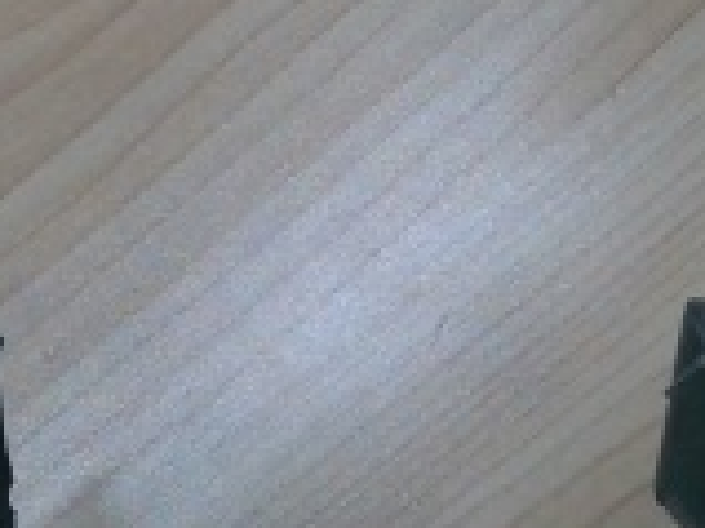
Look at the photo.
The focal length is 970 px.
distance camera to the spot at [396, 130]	6.1 in.
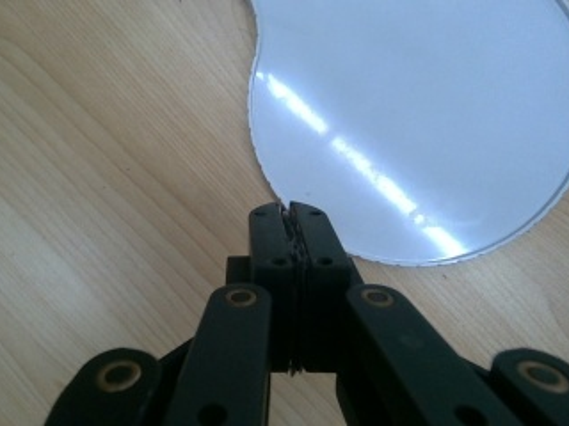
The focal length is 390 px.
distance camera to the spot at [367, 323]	2.6 in.
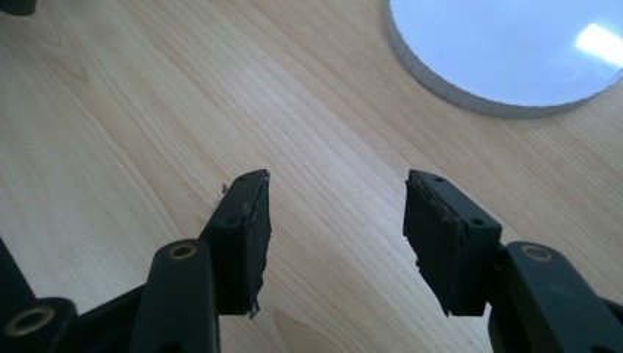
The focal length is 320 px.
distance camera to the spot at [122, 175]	8.2 in.
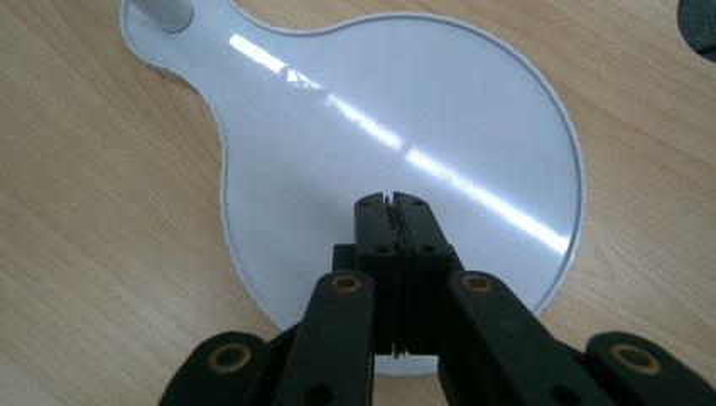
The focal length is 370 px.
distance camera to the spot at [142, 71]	8.0 in.
